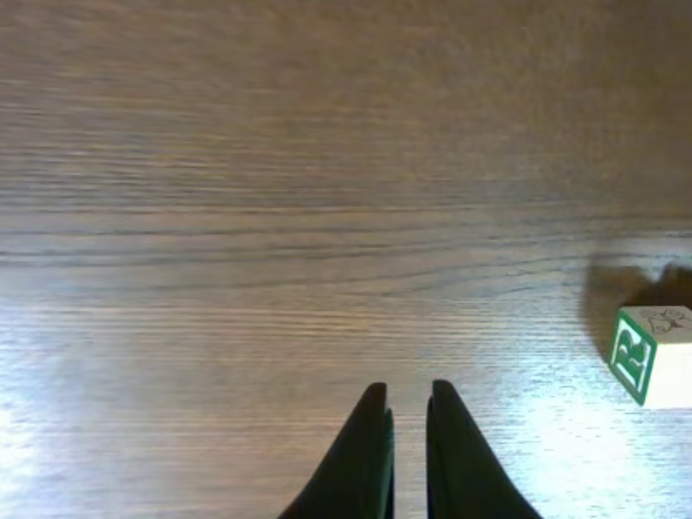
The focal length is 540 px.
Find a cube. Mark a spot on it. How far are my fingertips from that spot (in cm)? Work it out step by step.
Where the fingertips would meet: pixel (408, 411), depth ≈ 9.5 cm
Cube: pixel (669, 350), depth ≈ 20.1 cm
Forward = object depth − fingertip depth = 20.1 − 9.5 = 10.6 cm
Right of the fingertips ≈ 9.6 cm
Down from the fingertips ≈ 1.5 cm
Total distance = √(forward² + right² + down²) = √(10.6² + 9.6² + 1.5²) = 14.4 cm
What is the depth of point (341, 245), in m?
0.20
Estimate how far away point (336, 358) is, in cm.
21.6
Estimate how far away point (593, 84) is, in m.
0.20
